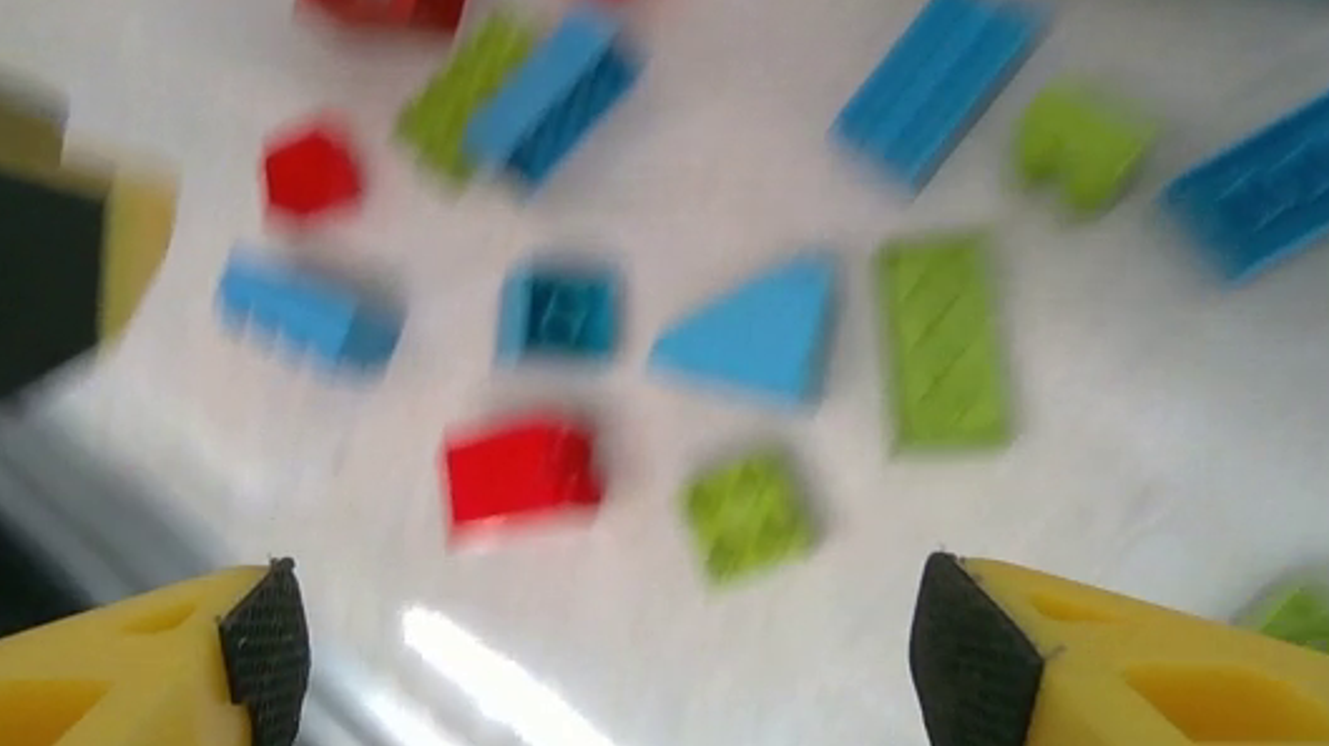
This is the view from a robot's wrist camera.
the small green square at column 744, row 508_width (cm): 3.3
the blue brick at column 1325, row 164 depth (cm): 25.6
